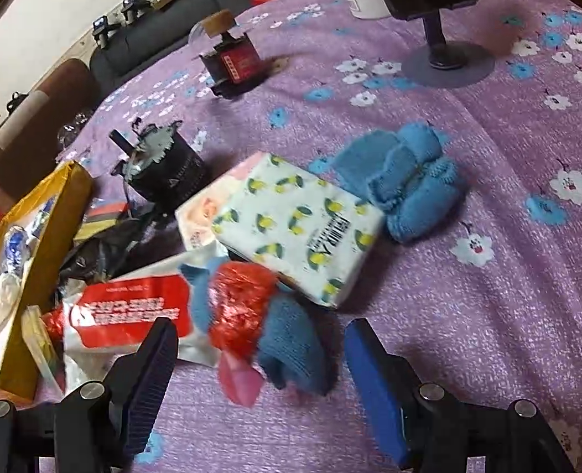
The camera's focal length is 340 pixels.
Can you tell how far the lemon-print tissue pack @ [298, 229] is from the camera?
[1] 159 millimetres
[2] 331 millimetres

1

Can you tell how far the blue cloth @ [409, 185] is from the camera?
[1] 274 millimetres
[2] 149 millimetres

2

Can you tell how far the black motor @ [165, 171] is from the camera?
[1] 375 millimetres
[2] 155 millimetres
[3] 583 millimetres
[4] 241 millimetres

4

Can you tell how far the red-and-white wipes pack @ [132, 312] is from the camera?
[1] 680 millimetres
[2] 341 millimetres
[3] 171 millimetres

3

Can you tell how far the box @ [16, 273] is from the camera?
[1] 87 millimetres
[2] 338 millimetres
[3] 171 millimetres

2

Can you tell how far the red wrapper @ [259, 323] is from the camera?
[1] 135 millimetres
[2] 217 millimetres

1

